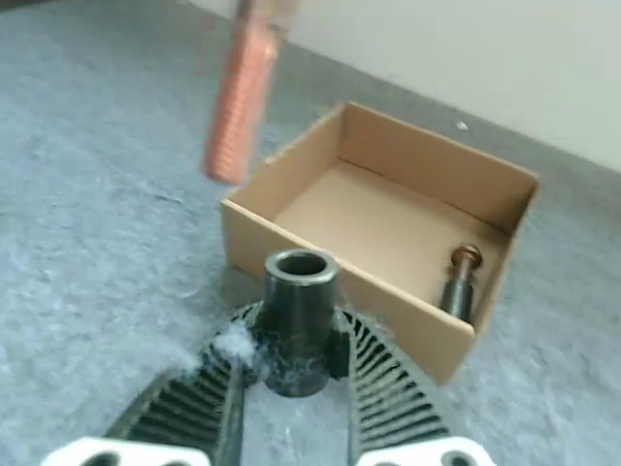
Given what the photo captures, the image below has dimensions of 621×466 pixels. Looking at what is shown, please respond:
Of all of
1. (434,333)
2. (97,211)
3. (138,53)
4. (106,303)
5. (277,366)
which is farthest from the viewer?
(138,53)

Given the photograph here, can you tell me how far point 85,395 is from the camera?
0.22 metres

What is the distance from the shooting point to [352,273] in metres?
0.22

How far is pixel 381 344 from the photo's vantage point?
106 mm

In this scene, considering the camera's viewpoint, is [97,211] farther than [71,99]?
No

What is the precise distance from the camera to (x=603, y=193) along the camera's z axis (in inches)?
14.92

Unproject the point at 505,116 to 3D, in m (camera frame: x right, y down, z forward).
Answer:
(0.183, -0.116, 0.440)

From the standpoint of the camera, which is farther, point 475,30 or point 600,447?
point 475,30

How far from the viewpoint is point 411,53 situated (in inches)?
18.25

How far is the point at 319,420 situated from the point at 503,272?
0.12 m

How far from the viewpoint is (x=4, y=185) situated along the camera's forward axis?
0.32 meters

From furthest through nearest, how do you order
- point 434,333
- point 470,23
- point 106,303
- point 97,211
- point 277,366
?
point 470,23
point 97,211
point 106,303
point 434,333
point 277,366

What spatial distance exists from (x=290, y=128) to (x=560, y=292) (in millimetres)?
265

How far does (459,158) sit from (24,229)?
0.997 feet

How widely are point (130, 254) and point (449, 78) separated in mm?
352

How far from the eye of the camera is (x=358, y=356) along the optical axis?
103 mm

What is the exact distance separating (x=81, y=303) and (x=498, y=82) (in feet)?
1.32

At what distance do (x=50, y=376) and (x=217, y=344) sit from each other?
0.17 meters

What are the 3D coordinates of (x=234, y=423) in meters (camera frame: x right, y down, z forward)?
(-0.017, 0.037, 0.085)

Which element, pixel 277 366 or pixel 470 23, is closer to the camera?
pixel 277 366

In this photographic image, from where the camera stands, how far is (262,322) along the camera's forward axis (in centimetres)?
10.9

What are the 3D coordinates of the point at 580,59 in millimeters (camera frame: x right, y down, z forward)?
(223, -149, 377)

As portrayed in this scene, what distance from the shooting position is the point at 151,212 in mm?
317
